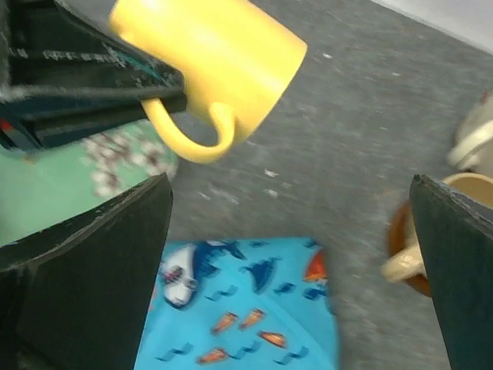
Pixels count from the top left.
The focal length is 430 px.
If the beige cup near (477, 185) and the yellow cup near (181, 18) were slid sideways until both sat on one line of sight from the camera, which would block the view of the other, the beige cup near (477, 185) or the yellow cup near (181, 18)? The yellow cup.
If we keep only the pixel columns to the right of the yellow cup near (181, 18)'s center, is the beige cup near (477, 185)'s center kept? Yes.
If both were identical tools, which would look larger to this wrist camera, the yellow cup near (181, 18) or the beige cup near (477, 185)? The yellow cup.
Should a rope on the beige cup near (477, 185) be pulled leftwards to centre it in the frame? Yes.
